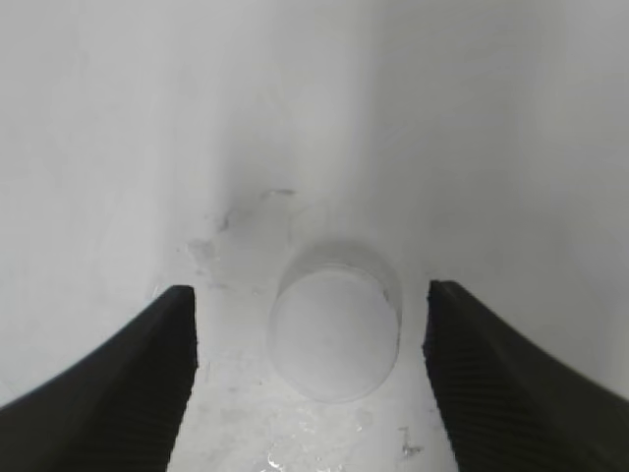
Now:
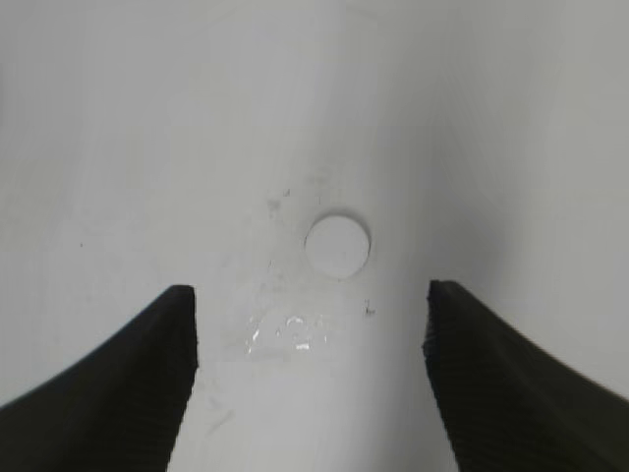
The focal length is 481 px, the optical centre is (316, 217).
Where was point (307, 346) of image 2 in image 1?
out of view
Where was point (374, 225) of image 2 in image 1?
[404, 273]
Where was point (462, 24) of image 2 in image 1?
out of view
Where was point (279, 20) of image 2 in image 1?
out of view
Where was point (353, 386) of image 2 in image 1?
out of view
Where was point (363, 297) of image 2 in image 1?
[395, 417]
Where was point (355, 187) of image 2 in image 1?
[355, 198]
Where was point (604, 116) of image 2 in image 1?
out of view
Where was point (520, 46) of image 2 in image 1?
out of view
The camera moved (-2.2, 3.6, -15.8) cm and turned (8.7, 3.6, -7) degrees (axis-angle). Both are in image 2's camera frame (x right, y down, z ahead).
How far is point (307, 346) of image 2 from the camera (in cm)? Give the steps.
Same point in image 1: out of view, so can't triangulate
Estimated depth ≈ 29.8 cm
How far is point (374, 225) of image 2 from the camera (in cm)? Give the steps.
Same point in image 1: (404, 273)
Lens distortion: small
With the camera's turn undone = (404, 273) rotated by (-8.7, -3.6, 7) degrees = (363, 357)
Disparity in y = 357 - 225 = 132 px
Pixels from centre = 357 - 217 = 140 px
Depth = (focal length · move down - pixels from centre · move ahead) / disparity = (481 · 3.6 - 140 · (-15.8)) / 132 = (1731.6 - (-2212)) / 132 = 3943.6 / 132 = 29.9 cm
